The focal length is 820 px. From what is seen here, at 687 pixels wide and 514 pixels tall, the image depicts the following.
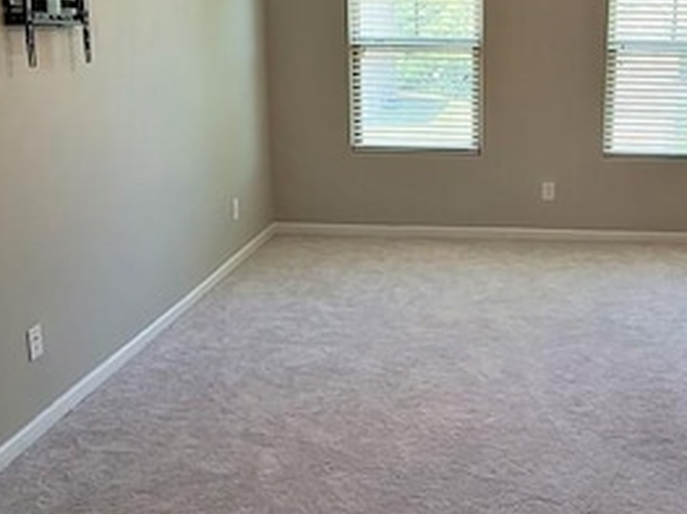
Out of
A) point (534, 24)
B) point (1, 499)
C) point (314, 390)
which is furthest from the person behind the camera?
point (534, 24)

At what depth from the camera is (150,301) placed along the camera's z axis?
398 centimetres

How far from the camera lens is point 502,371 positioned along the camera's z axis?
3459 millimetres

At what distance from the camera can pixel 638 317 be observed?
3975 mm

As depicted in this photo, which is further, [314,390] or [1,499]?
[314,390]

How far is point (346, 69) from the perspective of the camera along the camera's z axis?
5307 millimetres

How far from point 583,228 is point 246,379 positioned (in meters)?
2.73

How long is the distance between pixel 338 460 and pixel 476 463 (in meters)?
0.47

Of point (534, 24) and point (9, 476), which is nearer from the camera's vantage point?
point (9, 476)

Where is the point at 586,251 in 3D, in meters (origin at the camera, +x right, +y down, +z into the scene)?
(1.57, -0.03, 5.08)

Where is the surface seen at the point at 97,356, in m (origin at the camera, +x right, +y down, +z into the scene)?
(-0.96, 0.39, 3.56)

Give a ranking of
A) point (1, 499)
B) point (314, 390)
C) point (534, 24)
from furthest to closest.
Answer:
point (534, 24)
point (314, 390)
point (1, 499)

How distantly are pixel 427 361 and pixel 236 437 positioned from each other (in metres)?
0.92

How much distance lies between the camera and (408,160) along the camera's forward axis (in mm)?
5399

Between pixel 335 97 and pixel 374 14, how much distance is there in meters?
0.60

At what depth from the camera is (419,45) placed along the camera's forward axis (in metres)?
5.17

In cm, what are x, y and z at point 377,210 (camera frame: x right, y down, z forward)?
(26, -33, 555)

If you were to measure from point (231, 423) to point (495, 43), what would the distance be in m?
3.04

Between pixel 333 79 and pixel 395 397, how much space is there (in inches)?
106

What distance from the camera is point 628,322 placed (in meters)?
3.92

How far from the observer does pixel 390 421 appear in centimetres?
311

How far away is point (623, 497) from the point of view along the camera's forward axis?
2.54m

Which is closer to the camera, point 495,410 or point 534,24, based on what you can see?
point 495,410
